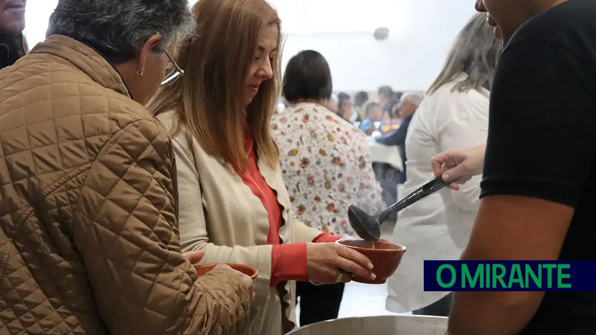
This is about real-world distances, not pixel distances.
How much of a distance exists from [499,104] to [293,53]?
173 inches

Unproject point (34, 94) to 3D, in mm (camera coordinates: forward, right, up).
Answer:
(770, -353, 98)

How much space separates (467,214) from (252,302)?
111cm

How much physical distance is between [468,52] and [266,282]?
1.12 m

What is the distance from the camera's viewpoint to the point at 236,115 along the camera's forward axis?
4.25ft

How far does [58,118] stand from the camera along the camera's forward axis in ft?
2.47

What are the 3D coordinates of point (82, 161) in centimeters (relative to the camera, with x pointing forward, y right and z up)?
(74, -28, 1)

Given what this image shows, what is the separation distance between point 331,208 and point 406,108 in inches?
95.4

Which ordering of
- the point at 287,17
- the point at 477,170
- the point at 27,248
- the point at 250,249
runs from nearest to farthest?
1. the point at 27,248
2. the point at 250,249
3. the point at 477,170
4. the point at 287,17

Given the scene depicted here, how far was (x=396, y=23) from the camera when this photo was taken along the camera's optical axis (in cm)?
466

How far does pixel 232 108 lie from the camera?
50.7 inches

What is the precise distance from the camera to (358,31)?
189 inches

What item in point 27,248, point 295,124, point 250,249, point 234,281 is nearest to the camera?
point 27,248

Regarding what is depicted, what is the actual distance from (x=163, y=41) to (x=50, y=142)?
0.27 metres

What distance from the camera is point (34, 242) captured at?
74 cm

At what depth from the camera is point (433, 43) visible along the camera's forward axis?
14.8ft

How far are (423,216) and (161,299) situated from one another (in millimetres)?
1417

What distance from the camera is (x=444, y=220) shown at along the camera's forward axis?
1.99 metres

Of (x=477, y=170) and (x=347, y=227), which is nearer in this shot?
(x=477, y=170)

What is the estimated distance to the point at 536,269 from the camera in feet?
2.04

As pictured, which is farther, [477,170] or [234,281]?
[477,170]

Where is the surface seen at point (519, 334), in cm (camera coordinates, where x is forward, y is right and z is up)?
(68, 26, -20)

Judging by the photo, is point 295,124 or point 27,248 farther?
point 295,124
